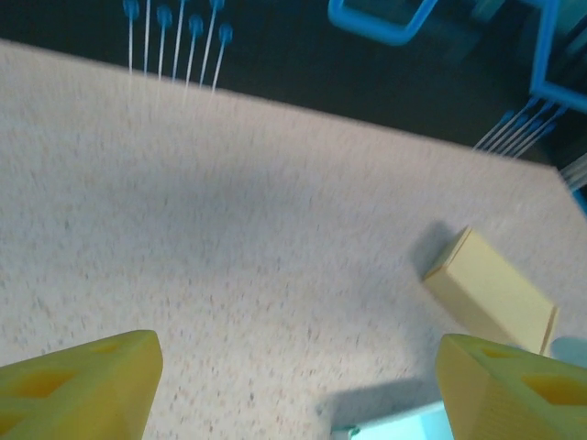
### In the actual world, the spot at [349, 14] is how far from the spot at [328, 187]? A rough figure will do.
22 cm

### In the actual world, the spot at [518, 251] is how far from the spot at [453, 366]? A rough figure will do.
58 cm

### In the actual world, the spot at [410, 223] is how far from the spot at [470, 360]? A rough figure will do.
45 cm

### Report the depth value at the spot at [518, 251]. A rough figure will do.
57 cm

### The spot at [470, 360] is how far from the camera? A rough figure will do.
8 cm

### Depth comparison between the spot at [410, 223] and the spot at [453, 366]: which is farther?
The spot at [410, 223]

### how far away is the spot at [328, 187] from the camera in this shot
A rough figure will do.
49 cm

### Distance of the spot at [349, 14] from the lens? A rough figure will do.
45 cm

